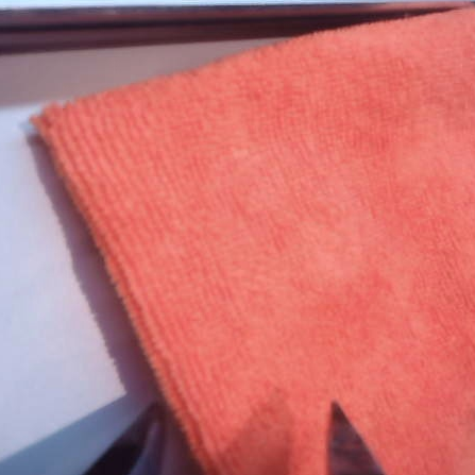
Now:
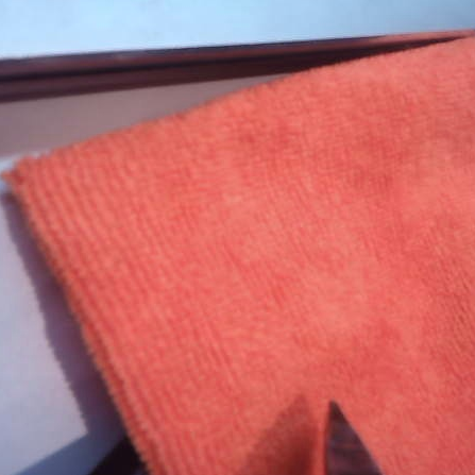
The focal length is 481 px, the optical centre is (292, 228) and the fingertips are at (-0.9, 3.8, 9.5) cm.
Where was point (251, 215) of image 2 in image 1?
[256, 168]
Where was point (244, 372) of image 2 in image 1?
[246, 307]
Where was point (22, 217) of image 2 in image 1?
[51, 159]
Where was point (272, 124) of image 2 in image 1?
[277, 84]
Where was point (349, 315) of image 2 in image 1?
[343, 264]
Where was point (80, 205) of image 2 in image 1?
[103, 150]
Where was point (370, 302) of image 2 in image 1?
[364, 254]
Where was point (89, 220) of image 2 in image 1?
[112, 164]
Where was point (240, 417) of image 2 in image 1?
[242, 346]
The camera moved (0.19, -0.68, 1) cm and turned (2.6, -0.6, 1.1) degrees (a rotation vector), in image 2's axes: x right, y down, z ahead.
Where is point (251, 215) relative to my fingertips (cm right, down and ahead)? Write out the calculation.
In image 1: (256, 168)
Lens distortion: small
Without the rotation = (256, 168) rotated by (-2.6, 0.6, -1.1) degrees = (260, 191)
Parallax in y = 191 - 215 = -24 px
Pixels from centre = 191 - 228 = -37 px
Depth = (focal length * move down - pixels from centre * move ahead) / parallax = (481 * (-0.68) - (-37) * 1) / (-24) = (-327.08 - (-37)) / (-24) = -290.08 / (-24) = 12.1 cm
Right of the camera = (x - centre x) * depth / focal length = (251 - 292) * 12.1 / 481 = -1.0 cm
Down from the camera = (y - centre y) * depth / focal length = (215 - 228) * 12.1 / 481 = -0.3 cm
Offset = (right, down, depth) - fingertips = (-1.0, -0.3, 12.1) - (-0.9, 3.8, 9.5) = (-0.1, -4.1, 2.6) cm
Between the fingers? no
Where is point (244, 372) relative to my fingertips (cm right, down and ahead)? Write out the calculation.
In image 1: (246, 307)
Lens distortion: small
Without the rotation = (246, 307) rotated by (-2.6, 0.6, -1.1) degrees = (252, 330)
Parallax in y = 330 - 372 = -42 px
Pixels from centre = 330 - 228 = 102 px
Depth = (focal length * move down - pixels from centre * move ahead) / parallax = (481 * (-0.68) - 102 * 1) / (-42) = (-327.08 - 102) / (-42) = -429.08 / (-42) = 10.2 cm
Right of the camera = (x - centre x) * depth / focal length = (244 - 292) * 10.2 / 481 = -1.0 cm
Down from the camera = (y - centre y) * depth / focal length = (372 - 228) * 10.2 / 481 = 3.1 cm
Offset = (right, down, depth) - fingertips = (-1.0, 3.1, 10.2) - (-0.9, 3.8, 9.5) = (-0.1, -0.7, 0.7) cm
Between the fingers? maybe
